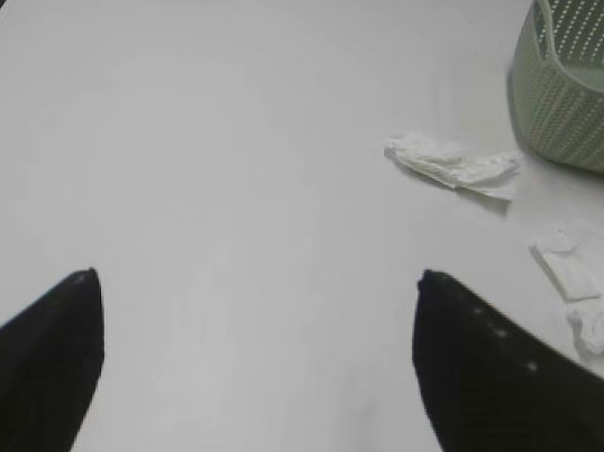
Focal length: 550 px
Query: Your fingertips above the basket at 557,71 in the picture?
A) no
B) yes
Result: A
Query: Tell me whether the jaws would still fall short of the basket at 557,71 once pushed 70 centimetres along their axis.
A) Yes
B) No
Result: B
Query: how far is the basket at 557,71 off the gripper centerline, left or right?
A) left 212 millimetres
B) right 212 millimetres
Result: B
